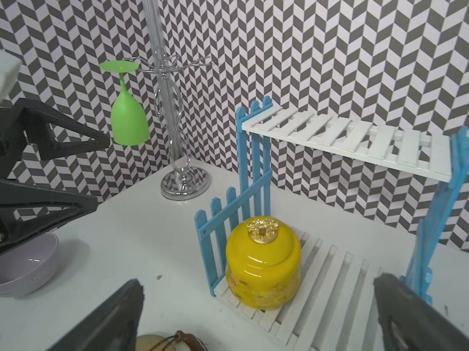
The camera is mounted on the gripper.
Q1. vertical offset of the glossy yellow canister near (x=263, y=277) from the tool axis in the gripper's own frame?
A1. You'd move 22.5 cm down.

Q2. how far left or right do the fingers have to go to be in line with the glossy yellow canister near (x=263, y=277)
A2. Maybe 2.5 cm right.

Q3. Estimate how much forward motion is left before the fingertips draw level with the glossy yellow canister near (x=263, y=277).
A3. Looks like 17.1 cm.

